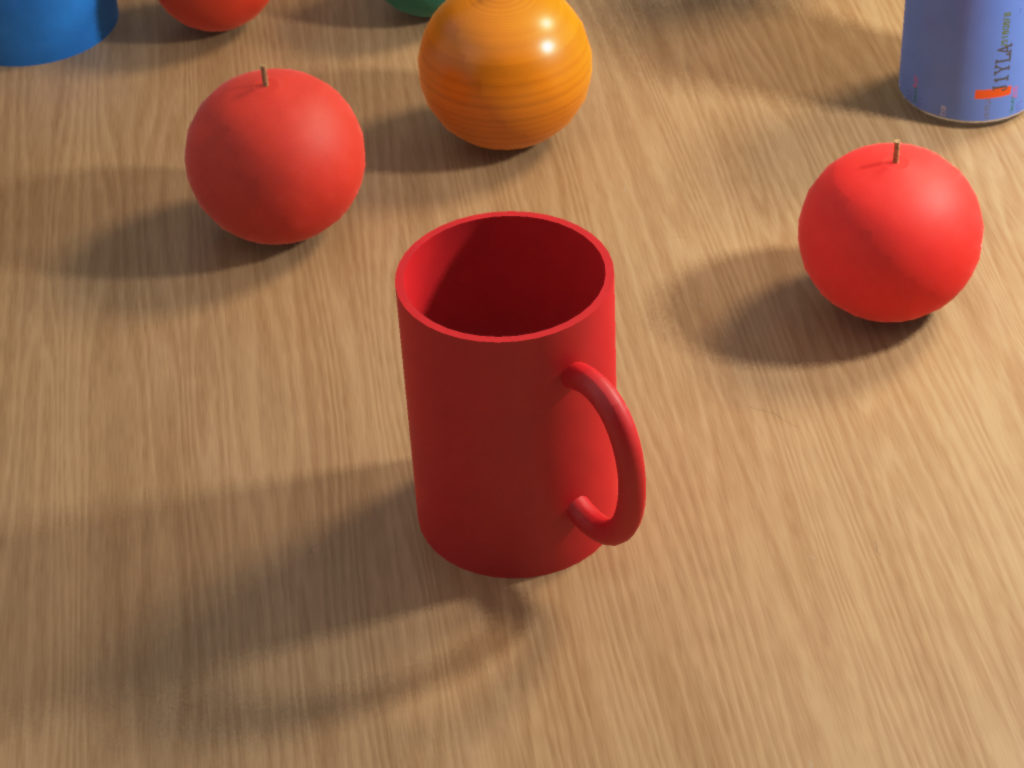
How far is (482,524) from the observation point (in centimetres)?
79.9

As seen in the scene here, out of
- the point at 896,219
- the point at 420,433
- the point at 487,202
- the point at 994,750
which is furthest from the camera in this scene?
the point at 487,202

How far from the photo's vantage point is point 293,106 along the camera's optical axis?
3.094 feet

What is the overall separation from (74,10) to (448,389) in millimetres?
443

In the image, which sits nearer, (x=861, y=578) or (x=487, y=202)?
(x=861, y=578)

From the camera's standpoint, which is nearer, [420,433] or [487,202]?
[420,433]

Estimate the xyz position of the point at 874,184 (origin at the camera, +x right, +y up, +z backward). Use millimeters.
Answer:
(146, 80, -883)

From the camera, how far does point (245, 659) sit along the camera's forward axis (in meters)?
0.788

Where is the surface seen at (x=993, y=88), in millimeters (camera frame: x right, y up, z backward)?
(224, 137, -1018)

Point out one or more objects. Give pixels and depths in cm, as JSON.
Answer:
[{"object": "mug", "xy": [516, 397], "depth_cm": 75.9}]

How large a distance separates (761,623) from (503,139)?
31.0 centimetres

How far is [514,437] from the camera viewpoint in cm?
77.0

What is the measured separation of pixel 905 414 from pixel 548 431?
178 millimetres

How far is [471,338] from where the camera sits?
0.745 metres

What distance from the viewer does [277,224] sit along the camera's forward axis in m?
0.952

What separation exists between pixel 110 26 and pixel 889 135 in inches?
16.01

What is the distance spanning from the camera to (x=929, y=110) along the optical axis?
103.6 centimetres

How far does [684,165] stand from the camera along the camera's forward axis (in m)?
1.021
